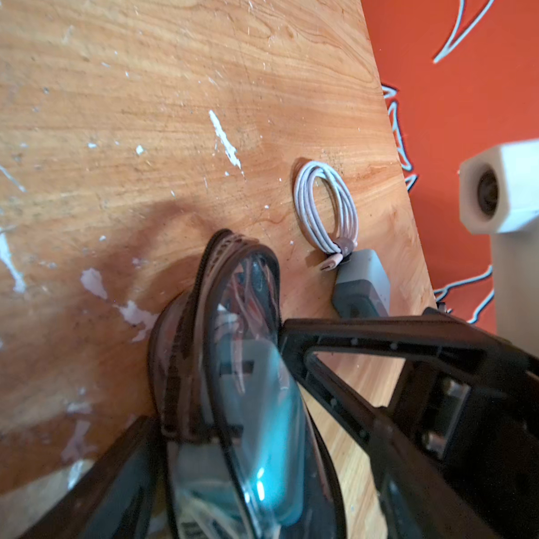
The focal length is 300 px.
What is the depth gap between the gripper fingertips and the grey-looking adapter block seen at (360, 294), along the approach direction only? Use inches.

4.1in

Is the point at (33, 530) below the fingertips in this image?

yes

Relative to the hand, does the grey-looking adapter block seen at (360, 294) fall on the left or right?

right

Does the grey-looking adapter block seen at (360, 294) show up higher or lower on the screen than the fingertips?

higher

